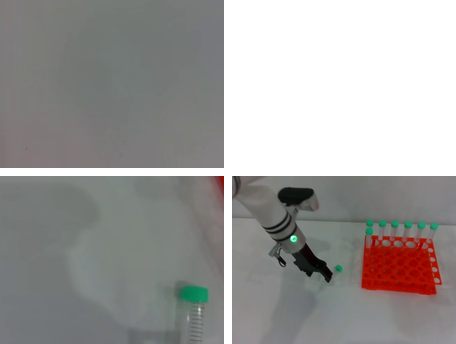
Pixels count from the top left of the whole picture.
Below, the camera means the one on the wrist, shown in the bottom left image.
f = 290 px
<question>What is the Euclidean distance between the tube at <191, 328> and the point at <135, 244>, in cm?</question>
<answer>7.4 centimetres.</answer>
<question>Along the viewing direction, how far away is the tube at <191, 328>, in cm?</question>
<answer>21.0 centimetres.</answer>
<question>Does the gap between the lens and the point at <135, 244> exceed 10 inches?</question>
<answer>No.</answer>
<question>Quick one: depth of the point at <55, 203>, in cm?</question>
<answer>20.8 centimetres.</answer>
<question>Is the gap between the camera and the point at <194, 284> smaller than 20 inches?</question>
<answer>Yes.</answer>
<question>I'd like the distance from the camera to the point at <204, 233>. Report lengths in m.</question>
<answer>0.231 metres.</answer>
